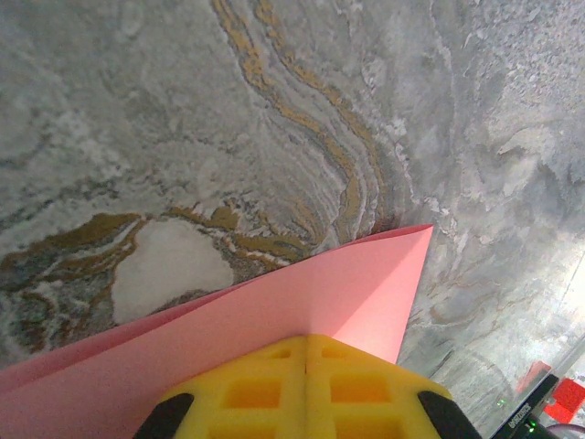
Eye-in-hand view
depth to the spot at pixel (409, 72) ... 7.7cm
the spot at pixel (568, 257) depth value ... 24.3cm
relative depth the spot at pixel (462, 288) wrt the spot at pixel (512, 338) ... -8.9cm
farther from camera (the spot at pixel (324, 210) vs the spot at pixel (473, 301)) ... The spot at pixel (473, 301)
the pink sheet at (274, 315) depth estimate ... 8.0cm
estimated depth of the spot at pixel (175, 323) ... 6.5cm
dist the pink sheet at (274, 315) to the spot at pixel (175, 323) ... 2.3cm
